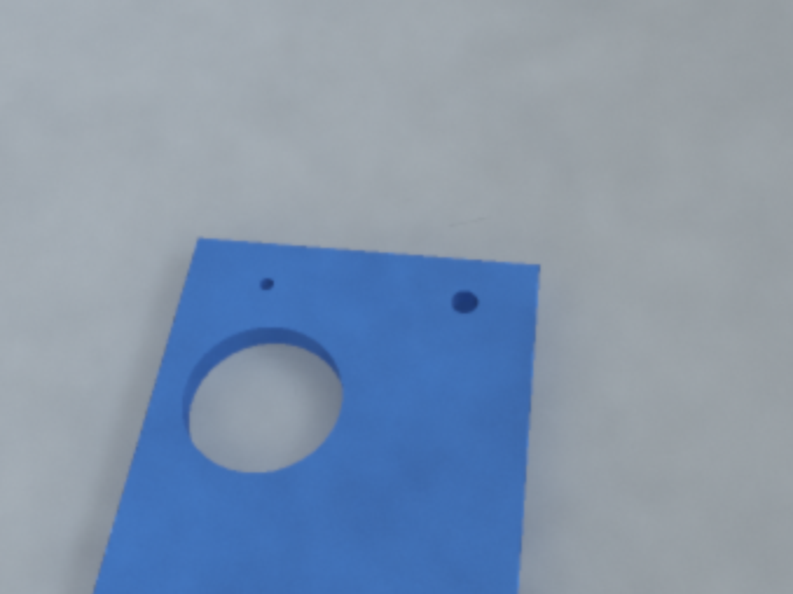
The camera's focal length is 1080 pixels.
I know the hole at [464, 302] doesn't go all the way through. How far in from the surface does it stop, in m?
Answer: About 0.006 m
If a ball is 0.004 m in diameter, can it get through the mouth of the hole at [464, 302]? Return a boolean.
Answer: True
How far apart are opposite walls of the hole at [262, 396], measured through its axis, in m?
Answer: About 0.047 m
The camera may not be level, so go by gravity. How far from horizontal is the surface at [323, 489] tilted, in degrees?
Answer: About 0°
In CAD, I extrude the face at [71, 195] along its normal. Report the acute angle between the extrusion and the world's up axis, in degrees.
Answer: About 0°
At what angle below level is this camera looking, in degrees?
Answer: About 57°
